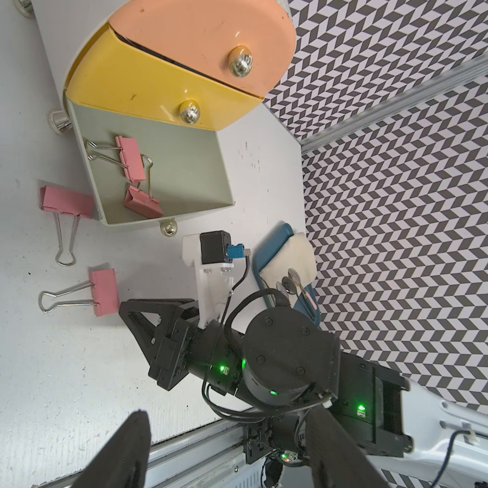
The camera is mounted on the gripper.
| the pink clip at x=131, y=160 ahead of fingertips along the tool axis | 32.1 centimetres |
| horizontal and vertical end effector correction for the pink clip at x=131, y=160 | Left by 11.0 centimetres, up by 3.6 centimetres |
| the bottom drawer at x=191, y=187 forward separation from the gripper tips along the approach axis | 35.6 centimetres |
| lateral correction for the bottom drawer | Left by 3.4 centimetres |
